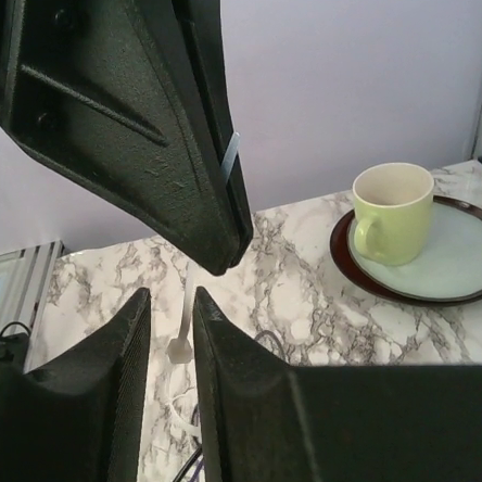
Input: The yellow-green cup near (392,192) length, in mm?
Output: I'd guess 120 mm.
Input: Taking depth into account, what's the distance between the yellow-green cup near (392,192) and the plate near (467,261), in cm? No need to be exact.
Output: 12 cm
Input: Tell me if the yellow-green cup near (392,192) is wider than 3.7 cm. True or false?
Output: true
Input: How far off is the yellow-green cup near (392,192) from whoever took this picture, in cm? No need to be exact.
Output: Its depth is about 50 cm.
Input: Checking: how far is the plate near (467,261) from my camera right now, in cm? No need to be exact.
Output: Looks like 49 cm.
